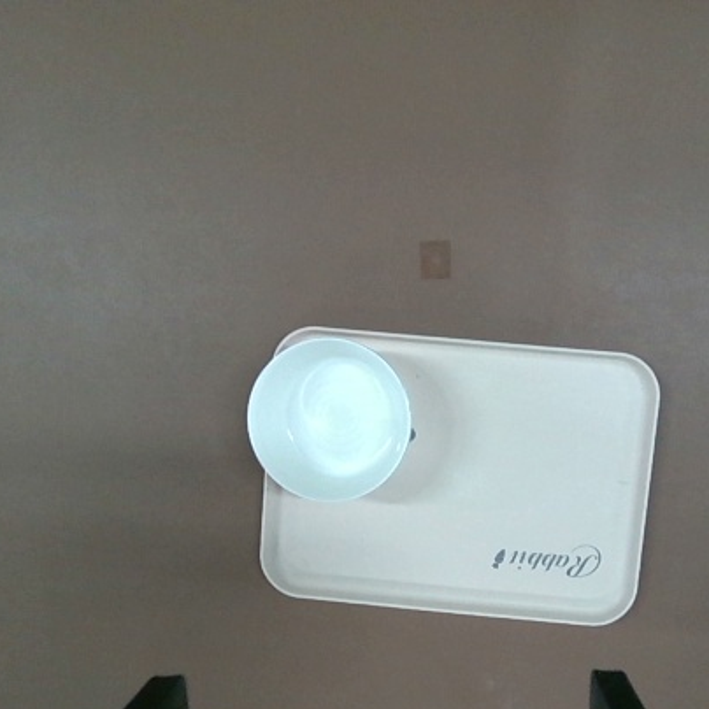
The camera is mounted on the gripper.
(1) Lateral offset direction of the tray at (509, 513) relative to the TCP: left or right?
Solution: right
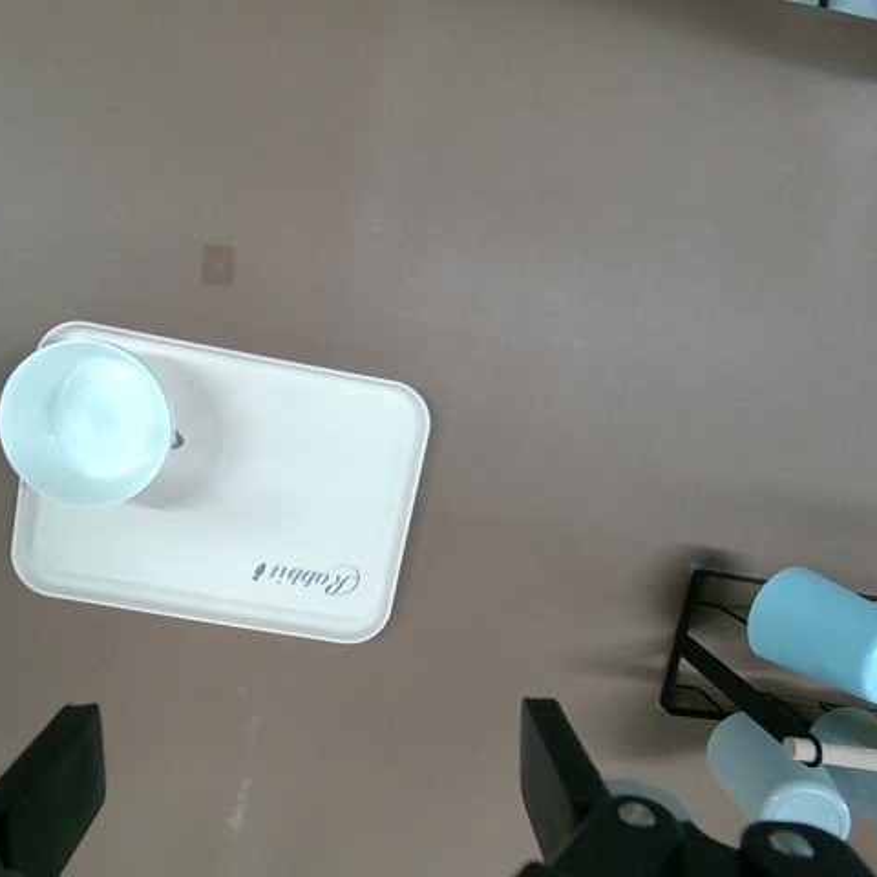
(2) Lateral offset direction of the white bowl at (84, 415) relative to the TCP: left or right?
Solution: left
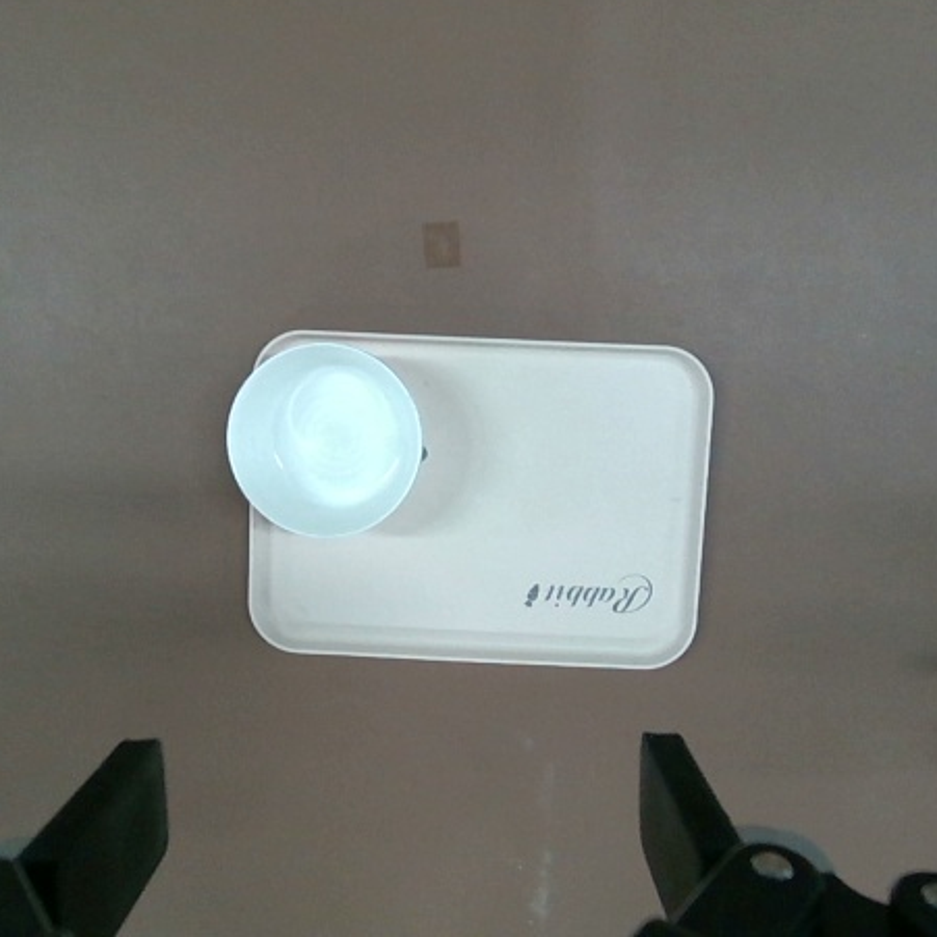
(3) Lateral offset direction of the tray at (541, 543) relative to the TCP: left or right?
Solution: right
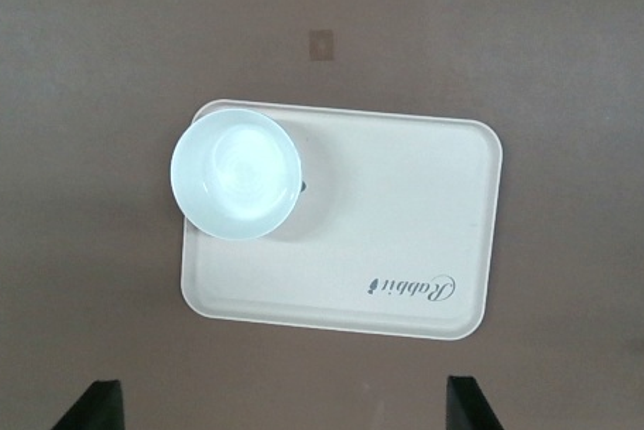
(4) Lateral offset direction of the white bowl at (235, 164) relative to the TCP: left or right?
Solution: left
